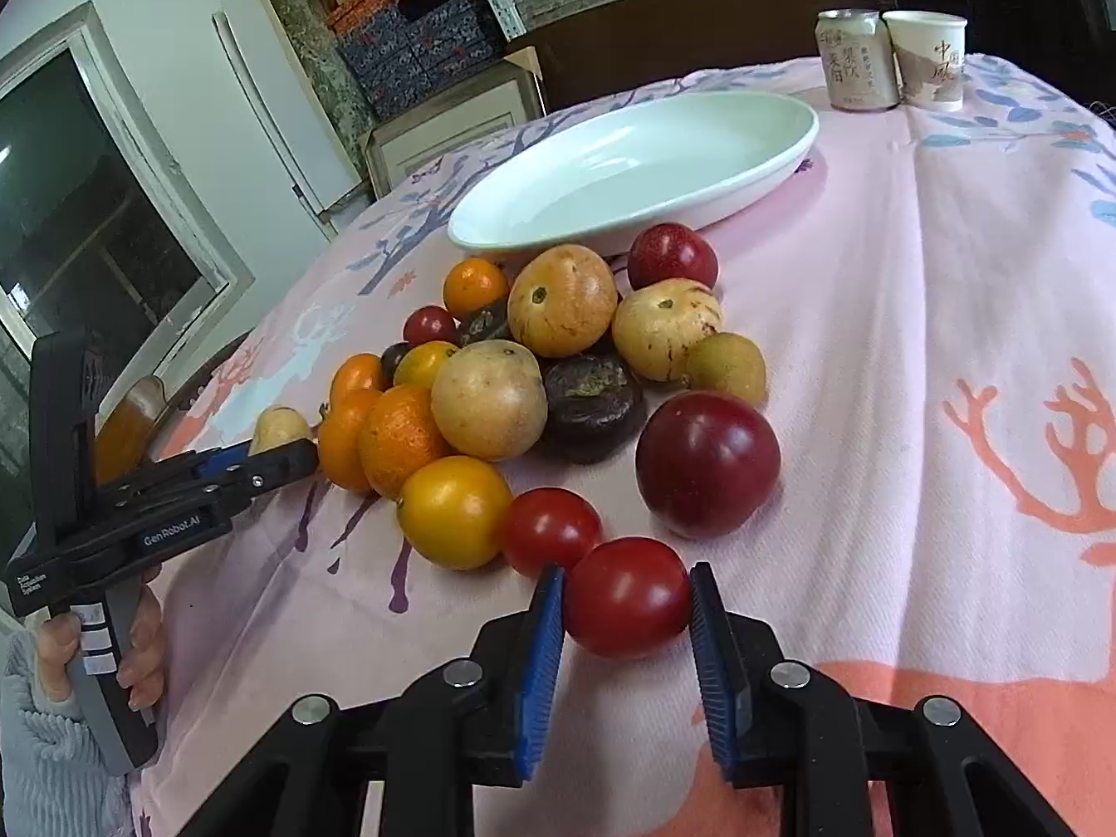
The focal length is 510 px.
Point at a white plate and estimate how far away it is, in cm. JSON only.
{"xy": [692, 158], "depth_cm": 32.8}
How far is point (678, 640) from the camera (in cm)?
12.9
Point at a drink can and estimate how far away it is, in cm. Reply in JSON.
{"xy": [854, 41], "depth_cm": 28.0}
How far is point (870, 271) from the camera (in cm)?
19.6
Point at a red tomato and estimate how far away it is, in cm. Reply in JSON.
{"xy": [627, 596], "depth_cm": 11.3}
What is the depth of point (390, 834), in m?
0.042
